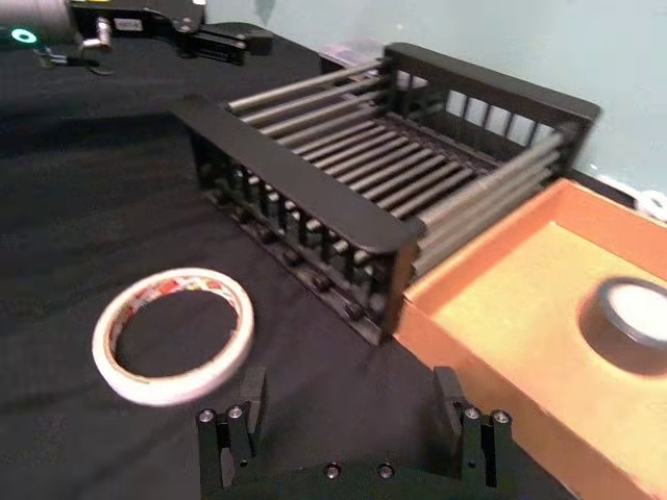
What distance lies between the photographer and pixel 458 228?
0.26 m

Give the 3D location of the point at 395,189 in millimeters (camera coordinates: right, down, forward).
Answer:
(53, -60, 366)

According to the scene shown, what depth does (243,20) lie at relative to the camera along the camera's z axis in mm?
850

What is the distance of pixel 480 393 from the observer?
0.21m

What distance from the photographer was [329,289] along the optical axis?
0.900ft

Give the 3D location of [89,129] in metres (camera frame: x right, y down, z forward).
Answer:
(-0.272, -0.140, 0.449)

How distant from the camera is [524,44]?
0.42 metres

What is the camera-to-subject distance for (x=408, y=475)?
114mm

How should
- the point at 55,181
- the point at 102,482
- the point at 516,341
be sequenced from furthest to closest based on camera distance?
the point at 55,181
the point at 516,341
the point at 102,482

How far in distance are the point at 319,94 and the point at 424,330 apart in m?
0.26

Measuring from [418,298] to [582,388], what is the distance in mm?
109

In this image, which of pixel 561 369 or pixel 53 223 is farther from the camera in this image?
pixel 53 223

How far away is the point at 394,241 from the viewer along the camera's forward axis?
0.19 m

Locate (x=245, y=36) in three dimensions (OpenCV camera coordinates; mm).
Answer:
(-73, -177, 329)

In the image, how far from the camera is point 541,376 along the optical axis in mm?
239

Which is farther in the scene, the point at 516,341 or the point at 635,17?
the point at 635,17

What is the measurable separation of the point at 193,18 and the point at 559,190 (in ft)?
1.06

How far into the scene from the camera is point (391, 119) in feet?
1.50

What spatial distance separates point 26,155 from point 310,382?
38.0cm

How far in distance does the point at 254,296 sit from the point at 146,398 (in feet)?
0.29

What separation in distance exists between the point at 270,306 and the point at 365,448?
108mm

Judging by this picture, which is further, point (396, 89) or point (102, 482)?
point (396, 89)

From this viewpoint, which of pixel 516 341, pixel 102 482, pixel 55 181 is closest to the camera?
pixel 102 482
